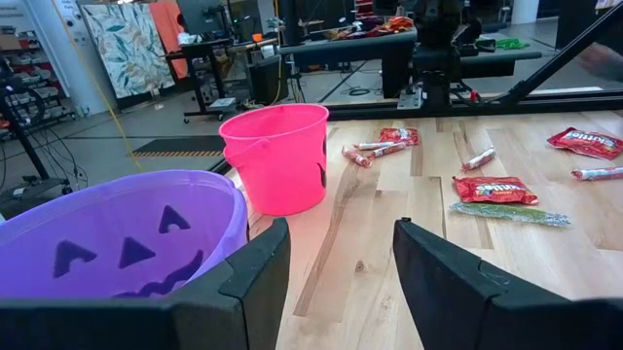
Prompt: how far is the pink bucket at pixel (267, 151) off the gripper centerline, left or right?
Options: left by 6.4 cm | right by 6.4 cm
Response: left by 6.4 cm

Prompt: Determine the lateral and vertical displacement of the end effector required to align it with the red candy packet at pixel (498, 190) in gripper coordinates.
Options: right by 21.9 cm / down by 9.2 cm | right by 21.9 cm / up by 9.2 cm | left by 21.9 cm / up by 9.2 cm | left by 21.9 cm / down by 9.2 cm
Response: right by 21.9 cm / down by 9.2 cm

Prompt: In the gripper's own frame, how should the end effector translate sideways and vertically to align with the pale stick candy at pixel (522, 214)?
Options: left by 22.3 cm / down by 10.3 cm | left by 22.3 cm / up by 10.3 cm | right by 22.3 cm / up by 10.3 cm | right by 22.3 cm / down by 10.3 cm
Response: right by 22.3 cm / down by 10.3 cm

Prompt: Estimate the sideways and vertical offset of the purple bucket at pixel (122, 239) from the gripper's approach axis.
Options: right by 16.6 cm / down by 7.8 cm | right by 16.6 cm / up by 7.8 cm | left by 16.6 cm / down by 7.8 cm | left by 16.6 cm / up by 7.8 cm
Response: left by 16.6 cm / down by 7.8 cm

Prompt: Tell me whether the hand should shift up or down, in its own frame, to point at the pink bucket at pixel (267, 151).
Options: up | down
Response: down

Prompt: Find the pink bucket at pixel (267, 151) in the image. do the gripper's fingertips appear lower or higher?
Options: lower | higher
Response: lower

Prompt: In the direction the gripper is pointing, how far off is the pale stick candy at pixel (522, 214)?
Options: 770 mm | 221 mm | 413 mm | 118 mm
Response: 221 mm

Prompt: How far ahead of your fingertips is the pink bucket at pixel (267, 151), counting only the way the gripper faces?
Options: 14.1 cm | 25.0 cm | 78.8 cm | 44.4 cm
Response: 25.0 cm

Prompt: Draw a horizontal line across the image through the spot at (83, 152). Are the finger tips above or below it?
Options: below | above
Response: below

